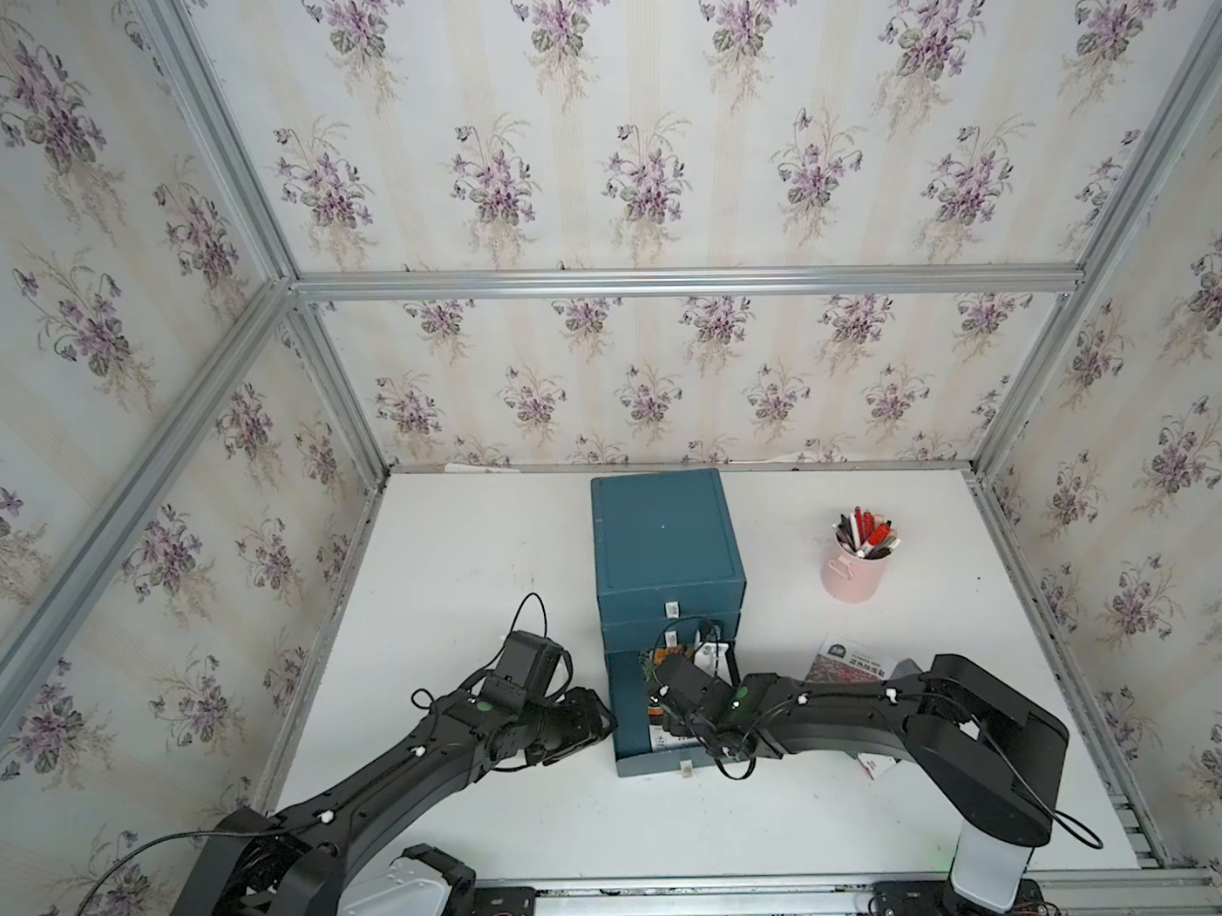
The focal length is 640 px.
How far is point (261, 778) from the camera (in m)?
0.896
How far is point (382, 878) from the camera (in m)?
0.582
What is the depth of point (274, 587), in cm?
94.8
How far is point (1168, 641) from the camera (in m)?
0.854
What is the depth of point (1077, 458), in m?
1.020
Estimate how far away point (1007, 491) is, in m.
1.223
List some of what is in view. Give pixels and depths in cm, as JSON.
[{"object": "red and black pens", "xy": [858, 531], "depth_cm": 100.1}, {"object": "pink pen cup", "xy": [852, 578], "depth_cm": 97.3}]
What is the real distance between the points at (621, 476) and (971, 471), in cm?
75.9
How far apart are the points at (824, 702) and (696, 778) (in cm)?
34.1
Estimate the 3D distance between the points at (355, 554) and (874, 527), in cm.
89.9
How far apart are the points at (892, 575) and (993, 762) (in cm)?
62.2
